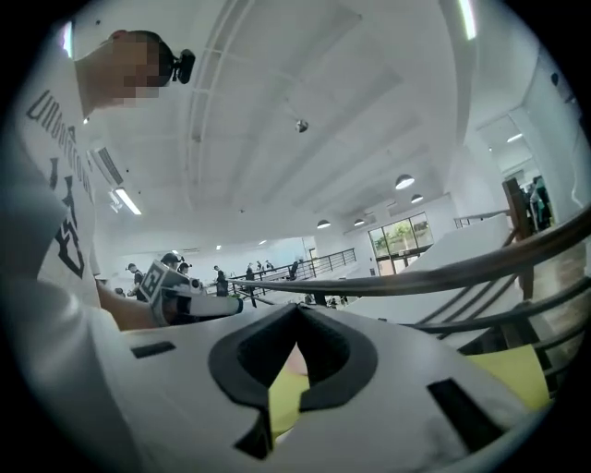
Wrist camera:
Query: How far into the scene is the point at (212, 194), counting from the camera, in feet?
Result: 12.9 ft
Query: How far into the scene is the point at (381, 166), counting from the camera, in feet?
Result: 14.1 ft
Query: How far into the scene is the point at (331, 127), counting from the camera, in feet?
Result: 8.9 ft
Query: How far into the scene is the point at (192, 163), counting from the camera, in feet?
Result: 8.0 ft
Query: How far into the scene is the point at (226, 144), counting from the camera, in feet?
Result: 8.2 ft
Query: How far into the scene is the point at (399, 121), counting from the camera, in feet?
Result: 8.2 ft
Query: How far back from the lens is the point at (196, 178), in feet?
Result: 9.5 ft
Query: Tell me how far it is between the point at (196, 178) and the point at (331, 127). I need it in feet.
Result: 11.3 ft
